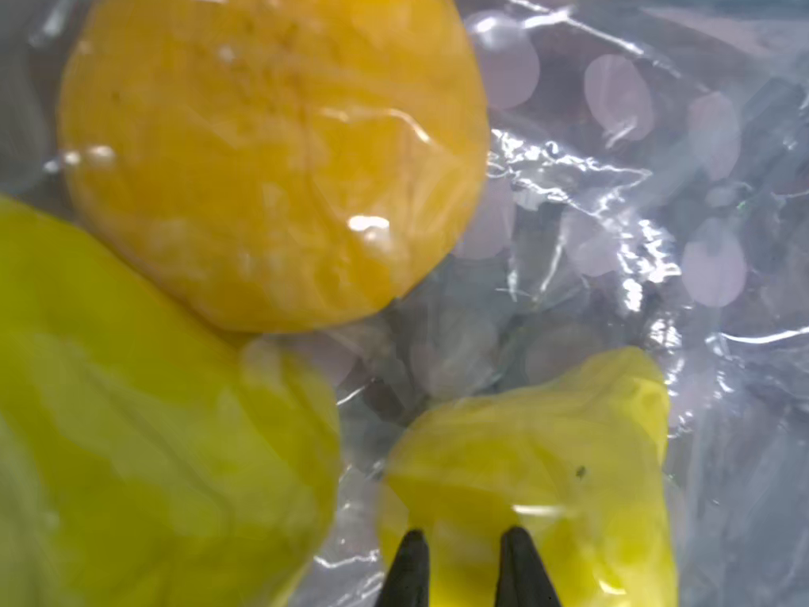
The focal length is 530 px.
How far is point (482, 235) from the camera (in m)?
0.154
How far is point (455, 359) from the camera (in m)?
0.156
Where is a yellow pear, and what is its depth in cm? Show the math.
Location: (569, 474)
Opposite edges: (378, 537), (669, 524)
Size in pixels = sqrt((669 - 378)^2 + (537 - 524)^2) = 291 px
Actual size: about 6.1 cm
Distance from the camera = focal length * actual size / size in pixels = 530 * 6.1 / 291 = 11.1 cm
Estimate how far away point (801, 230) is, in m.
0.198
